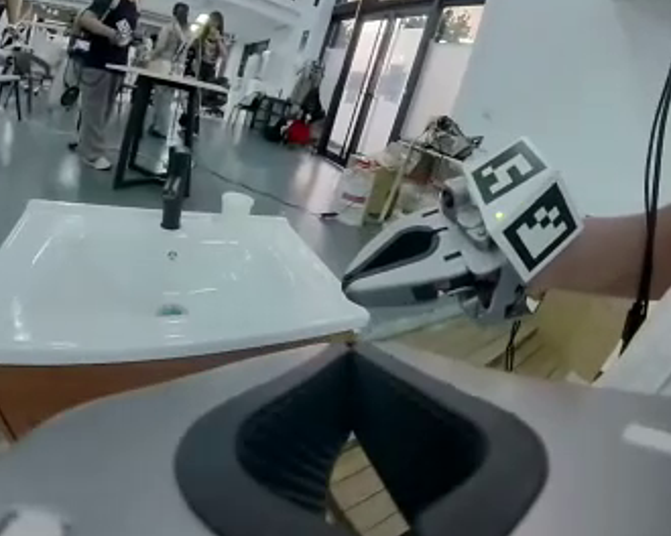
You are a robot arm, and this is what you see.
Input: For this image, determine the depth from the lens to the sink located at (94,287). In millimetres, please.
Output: About 411 millimetres.
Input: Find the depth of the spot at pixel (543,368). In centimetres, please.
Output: About 173.7 centimetres.
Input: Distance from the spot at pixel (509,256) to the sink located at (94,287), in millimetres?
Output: About 531 millimetres.
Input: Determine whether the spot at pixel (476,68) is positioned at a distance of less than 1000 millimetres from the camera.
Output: Nope.
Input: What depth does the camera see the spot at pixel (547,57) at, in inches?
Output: About 67.5 inches.
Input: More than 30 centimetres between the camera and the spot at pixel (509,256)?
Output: Nope.
